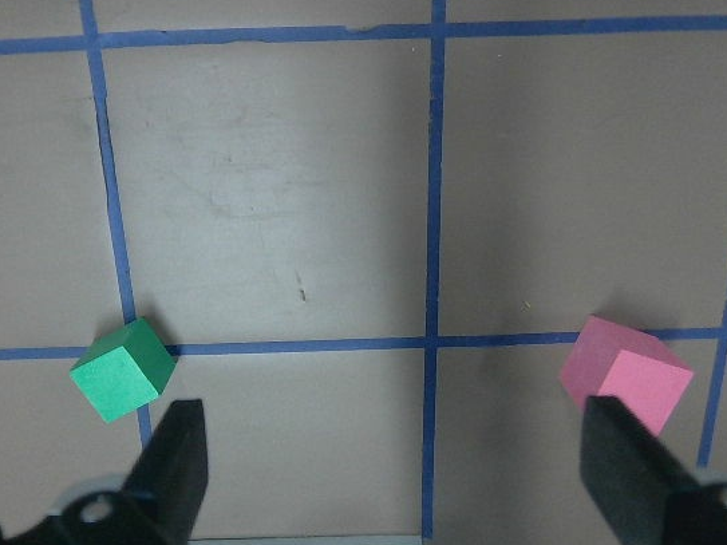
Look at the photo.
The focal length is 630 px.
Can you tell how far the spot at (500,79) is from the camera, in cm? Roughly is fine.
44 centimetres.
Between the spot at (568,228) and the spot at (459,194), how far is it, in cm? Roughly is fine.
9 centimetres.
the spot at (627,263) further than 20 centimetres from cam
Yes.
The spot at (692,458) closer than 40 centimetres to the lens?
No.
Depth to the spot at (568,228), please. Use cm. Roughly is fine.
48 centimetres.
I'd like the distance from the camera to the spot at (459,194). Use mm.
469 millimetres.
